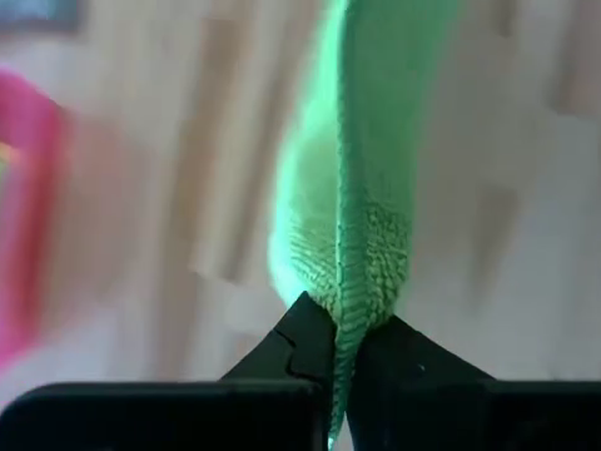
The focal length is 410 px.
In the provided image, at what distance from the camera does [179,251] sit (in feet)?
1.18

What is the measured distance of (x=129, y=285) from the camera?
0.36 m

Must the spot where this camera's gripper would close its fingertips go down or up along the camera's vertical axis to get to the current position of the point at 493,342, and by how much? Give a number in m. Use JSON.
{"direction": "down", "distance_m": 0.078}

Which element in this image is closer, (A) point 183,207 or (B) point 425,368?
(B) point 425,368

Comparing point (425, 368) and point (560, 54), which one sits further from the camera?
point (560, 54)

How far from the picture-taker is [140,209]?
0.36 m

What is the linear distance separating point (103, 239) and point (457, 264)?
31.3 cm

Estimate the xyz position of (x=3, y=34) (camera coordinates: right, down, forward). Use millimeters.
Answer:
(-280, -180, 378)

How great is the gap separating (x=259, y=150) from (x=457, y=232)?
18.4cm

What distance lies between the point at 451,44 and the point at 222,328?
316 millimetres

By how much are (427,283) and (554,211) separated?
121 millimetres

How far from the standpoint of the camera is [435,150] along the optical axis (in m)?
0.34

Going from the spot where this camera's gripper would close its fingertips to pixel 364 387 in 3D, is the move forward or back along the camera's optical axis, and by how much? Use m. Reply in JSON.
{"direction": "back", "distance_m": 0.036}

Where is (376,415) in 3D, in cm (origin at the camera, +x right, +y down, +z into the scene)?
(1.3, 3.2, 6.8)

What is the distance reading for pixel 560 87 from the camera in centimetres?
33.8

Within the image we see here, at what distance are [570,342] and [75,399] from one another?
392 millimetres

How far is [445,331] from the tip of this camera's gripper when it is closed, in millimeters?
266

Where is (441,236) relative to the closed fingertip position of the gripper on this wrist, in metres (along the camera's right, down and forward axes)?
(0.109, -0.011, 0.233)

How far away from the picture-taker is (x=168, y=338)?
35.9 cm

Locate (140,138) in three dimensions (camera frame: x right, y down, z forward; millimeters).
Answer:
(-145, -79, 366)

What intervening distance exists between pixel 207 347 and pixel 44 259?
172 millimetres

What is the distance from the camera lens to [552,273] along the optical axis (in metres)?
0.33

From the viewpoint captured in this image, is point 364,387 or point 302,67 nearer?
point 364,387

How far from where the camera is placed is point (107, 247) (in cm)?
36.6

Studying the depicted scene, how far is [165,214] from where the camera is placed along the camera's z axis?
363 millimetres
